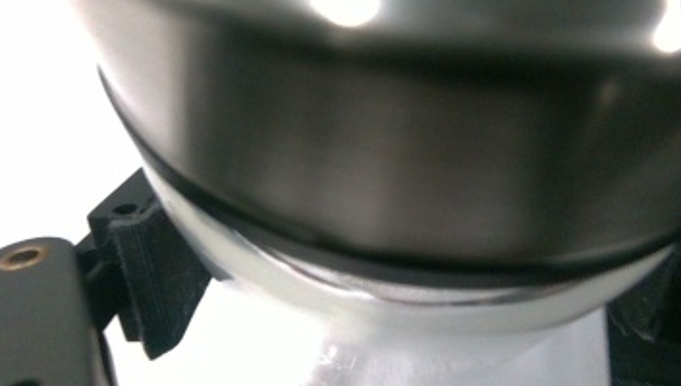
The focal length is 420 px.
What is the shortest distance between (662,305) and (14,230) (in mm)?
239

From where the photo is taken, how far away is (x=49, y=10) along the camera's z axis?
290 mm

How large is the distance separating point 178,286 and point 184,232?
1.2 centimetres

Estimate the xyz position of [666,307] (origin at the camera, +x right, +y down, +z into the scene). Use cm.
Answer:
(5.8, 2.1, 7.1)

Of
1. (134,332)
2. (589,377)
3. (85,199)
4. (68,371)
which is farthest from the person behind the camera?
(85,199)

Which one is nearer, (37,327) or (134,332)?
(37,327)

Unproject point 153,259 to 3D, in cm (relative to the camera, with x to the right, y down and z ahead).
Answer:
(-3.4, 1.2, 7.8)

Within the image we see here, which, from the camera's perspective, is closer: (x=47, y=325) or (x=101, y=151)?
(x=47, y=325)

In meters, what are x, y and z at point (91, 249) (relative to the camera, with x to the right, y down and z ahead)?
(-0.044, 0.010, 0.076)

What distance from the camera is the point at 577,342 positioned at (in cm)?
17.3

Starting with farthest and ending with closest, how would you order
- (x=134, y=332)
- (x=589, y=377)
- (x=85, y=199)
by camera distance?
(x=85, y=199) → (x=589, y=377) → (x=134, y=332)

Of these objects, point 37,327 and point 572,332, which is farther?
point 572,332

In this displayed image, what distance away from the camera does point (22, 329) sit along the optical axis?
57 millimetres

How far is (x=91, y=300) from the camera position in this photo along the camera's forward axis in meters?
0.071

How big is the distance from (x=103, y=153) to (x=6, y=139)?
0.166 ft

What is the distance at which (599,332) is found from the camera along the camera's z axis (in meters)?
0.175

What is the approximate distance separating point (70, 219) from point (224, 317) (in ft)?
0.295

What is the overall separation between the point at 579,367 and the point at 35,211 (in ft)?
0.826

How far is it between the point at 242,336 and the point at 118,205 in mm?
108

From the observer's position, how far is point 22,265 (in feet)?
0.226

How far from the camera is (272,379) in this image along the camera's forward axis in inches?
6.40

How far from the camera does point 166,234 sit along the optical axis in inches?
3.19

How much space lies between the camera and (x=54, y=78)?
253mm
